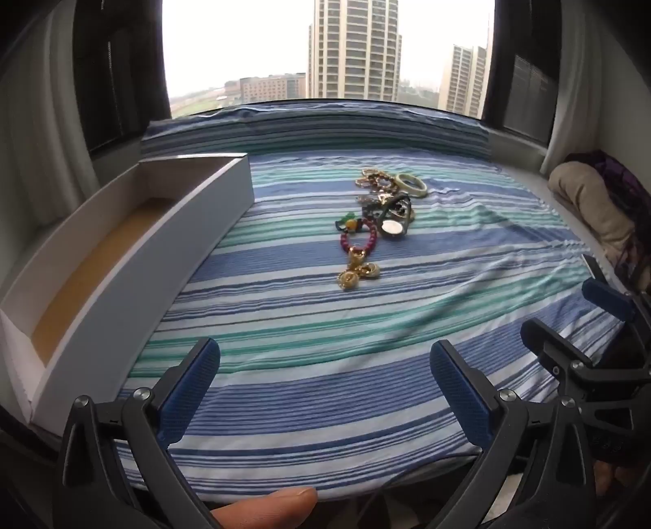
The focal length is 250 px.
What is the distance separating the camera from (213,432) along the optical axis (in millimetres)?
183

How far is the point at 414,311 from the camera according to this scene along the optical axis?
0.284 metres

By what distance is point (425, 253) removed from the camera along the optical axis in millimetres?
362

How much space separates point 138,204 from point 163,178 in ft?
0.316

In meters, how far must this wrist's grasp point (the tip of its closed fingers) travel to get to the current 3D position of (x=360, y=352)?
0.134

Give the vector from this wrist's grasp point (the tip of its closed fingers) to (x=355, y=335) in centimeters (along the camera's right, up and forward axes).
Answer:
(3.6, -3.7, 13.6)

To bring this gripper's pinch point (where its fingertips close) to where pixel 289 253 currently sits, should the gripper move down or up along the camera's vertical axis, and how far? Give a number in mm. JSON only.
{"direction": "up", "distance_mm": 58}

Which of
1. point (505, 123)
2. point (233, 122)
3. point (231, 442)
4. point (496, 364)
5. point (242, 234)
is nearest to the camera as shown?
point (231, 442)

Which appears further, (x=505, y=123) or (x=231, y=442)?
(x=505, y=123)

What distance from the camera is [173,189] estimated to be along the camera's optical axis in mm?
454

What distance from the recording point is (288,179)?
0.526m

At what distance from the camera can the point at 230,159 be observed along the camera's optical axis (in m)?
0.381

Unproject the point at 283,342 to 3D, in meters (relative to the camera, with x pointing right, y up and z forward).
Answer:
(-0.043, -0.078, 0.260)

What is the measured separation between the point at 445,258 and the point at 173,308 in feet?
1.297

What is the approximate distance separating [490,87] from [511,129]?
269 millimetres

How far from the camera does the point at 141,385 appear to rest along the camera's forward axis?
20.5 centimetres

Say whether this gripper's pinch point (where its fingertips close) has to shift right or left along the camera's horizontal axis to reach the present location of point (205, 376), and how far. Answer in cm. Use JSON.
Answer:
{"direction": "left", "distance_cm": 4.9}

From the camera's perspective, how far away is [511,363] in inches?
8.94

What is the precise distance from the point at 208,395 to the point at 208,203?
0.252m

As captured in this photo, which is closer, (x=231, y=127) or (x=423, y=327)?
(x=423, y=327)

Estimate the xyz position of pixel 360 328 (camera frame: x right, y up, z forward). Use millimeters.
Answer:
(42, -65, 273)

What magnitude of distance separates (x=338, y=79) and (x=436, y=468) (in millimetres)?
997

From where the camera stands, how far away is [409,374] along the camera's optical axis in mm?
232

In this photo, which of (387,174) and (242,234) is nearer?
(242,234)

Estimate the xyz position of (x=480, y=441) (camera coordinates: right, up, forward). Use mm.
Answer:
(53, -57, 57)

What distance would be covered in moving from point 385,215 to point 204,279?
305mm

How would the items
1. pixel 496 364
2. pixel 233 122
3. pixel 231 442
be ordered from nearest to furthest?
pixel 231 442 → pixel 496 364 → pixel 233 122
